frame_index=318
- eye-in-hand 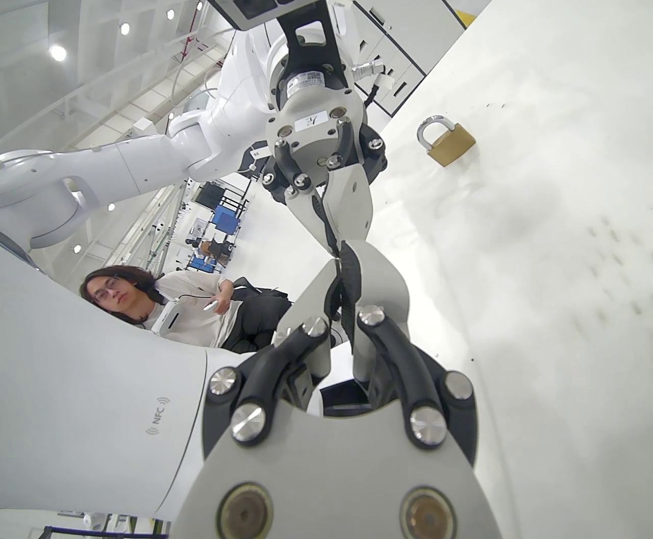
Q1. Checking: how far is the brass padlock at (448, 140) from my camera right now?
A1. Its depth is about 27.4 cm.

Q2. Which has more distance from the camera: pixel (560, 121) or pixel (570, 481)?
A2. Pixel (560, 121) is the more distant one.

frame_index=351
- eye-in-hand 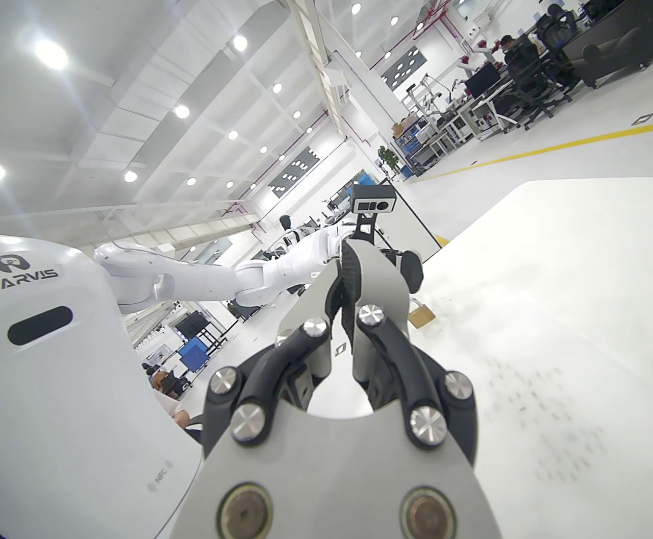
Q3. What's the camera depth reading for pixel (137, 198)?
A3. About 402.3 cm.

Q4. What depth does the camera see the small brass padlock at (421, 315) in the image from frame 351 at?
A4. Approximately 46.1 cm.

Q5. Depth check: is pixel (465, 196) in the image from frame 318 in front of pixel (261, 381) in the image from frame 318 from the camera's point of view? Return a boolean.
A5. False

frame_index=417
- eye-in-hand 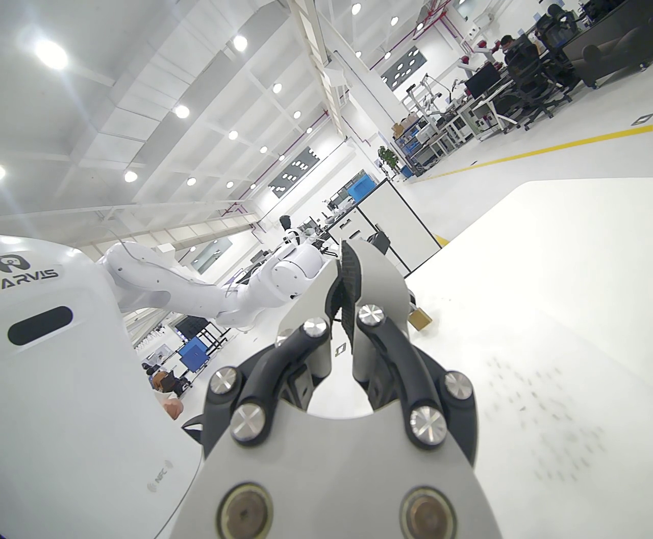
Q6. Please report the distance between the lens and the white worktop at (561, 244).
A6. Looks like 36.0 cm.

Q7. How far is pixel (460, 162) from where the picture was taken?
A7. Maybe 432.7 cm.

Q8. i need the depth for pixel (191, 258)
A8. About 558.4 cm.

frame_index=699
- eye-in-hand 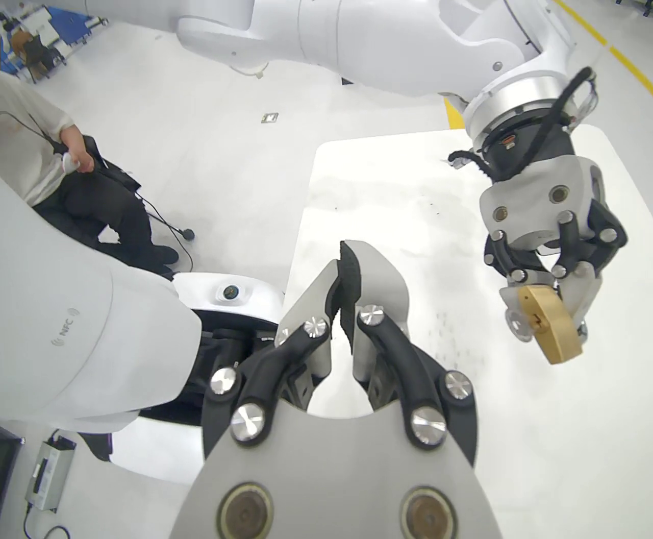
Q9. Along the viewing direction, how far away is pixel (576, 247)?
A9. Maybe 13.7 cm.

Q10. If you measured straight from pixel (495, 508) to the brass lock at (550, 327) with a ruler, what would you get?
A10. About 25.2 cm.

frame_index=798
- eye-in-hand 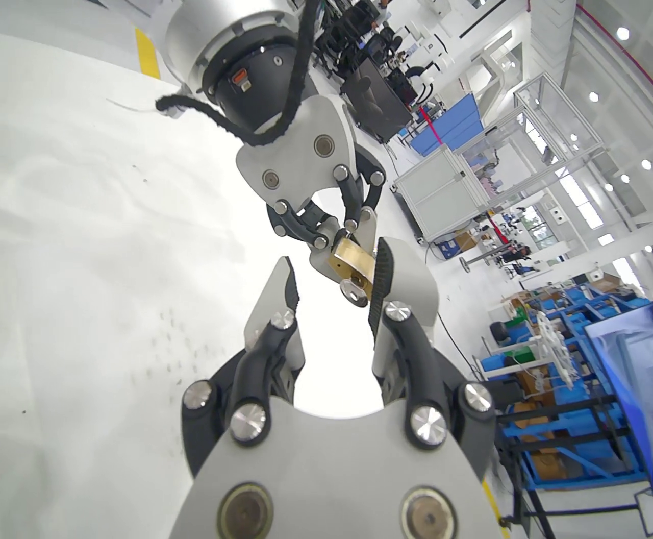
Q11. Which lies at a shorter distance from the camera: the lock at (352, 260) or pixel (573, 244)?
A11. Should be the lock at (352, 260).

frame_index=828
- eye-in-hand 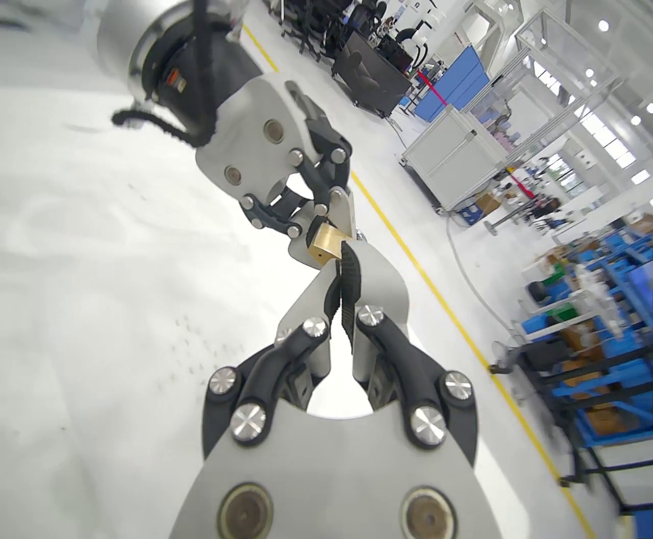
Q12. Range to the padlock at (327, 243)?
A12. About 15.0 cm.

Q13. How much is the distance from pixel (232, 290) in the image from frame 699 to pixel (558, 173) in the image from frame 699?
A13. I'd say 81.0 cm.

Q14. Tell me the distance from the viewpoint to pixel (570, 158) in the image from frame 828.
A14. Around 482.1 cm.

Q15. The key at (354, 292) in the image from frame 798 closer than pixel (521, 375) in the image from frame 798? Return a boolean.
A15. True

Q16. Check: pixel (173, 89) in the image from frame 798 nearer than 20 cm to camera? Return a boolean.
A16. False

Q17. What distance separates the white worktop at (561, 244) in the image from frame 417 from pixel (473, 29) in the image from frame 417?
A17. approx 734.9 cm

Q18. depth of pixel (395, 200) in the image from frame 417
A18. That's 197.7 cm.

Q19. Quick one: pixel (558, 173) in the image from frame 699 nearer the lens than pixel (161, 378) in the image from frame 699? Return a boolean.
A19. True

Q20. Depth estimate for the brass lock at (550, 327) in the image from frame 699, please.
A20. Maybe 13.0 cm.

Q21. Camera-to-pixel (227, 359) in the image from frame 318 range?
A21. Pixel (227, 359) in the image from frame 318 sits about 36.8 cm away.

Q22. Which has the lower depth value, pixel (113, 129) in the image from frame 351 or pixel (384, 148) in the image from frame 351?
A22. Pixel (113, 129) in the image from frame 351, by the look of it.

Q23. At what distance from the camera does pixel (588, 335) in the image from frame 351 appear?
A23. The camera is 23.1 cm from pixel (588, 335) in the image from frame 351.

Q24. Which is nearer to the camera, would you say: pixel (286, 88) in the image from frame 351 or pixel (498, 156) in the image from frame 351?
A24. pixel (498, 156) in the image from frame 351

